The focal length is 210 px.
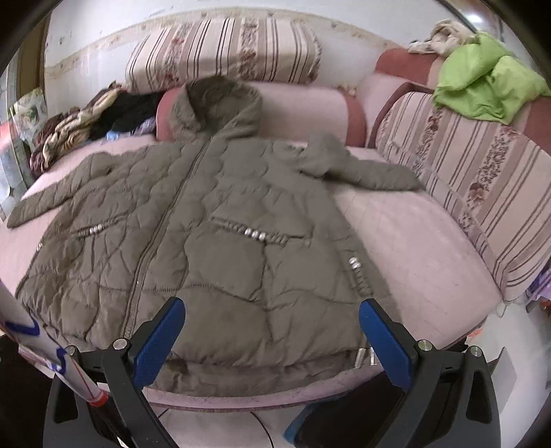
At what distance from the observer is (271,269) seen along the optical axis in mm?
226

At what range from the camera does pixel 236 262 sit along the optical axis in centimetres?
22.4

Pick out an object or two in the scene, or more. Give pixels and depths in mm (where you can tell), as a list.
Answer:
- zip (165, 220): 268 mm
- striped cushions (223, 48)
- green cloth (481, 79)

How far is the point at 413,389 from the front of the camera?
0.136ft

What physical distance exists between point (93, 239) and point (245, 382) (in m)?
0.271

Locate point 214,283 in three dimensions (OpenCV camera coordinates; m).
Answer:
(-0.058, 0.045, 0.199)

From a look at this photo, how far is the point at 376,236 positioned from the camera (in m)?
0.335

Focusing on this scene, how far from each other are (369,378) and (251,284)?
177 mm

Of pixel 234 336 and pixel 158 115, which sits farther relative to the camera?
pixel 158 115

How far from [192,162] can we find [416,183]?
1.962 ft

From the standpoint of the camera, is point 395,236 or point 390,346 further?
point 395,236

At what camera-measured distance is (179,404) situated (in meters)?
0.145

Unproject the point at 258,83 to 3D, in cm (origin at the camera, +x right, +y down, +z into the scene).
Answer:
(-5.2, -56.5, 62.6)

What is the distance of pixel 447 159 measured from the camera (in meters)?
0.409

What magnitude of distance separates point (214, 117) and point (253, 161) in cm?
28.3

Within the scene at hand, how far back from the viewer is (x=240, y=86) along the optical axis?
537mm

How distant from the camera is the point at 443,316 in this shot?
0.220 m

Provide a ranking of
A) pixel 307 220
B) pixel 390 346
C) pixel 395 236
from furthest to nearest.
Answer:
1. pixel 395 236
2. pixel 307 220
3. pixel 390 346
